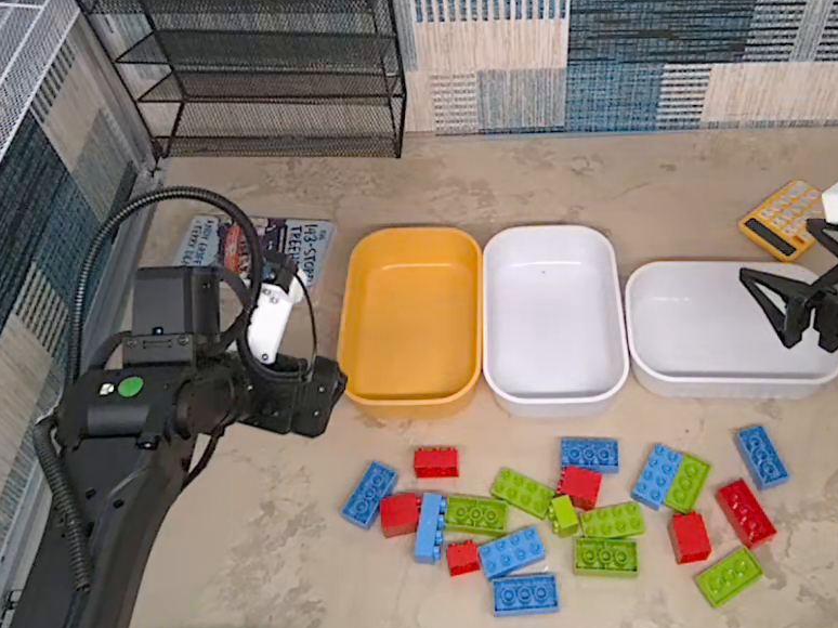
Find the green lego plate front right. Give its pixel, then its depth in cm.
(732, 575), 83.0 cm
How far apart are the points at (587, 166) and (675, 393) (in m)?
0.39
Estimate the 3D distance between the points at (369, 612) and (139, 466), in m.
0.41
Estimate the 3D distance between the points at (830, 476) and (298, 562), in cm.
57.7
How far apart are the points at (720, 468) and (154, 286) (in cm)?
62.2
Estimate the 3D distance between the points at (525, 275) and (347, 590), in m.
0.43
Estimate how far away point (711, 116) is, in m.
1.27
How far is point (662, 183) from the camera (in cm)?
118.8
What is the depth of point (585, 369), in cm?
98.2
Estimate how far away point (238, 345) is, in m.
0.67
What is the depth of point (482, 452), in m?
0.92
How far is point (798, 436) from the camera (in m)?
0.92
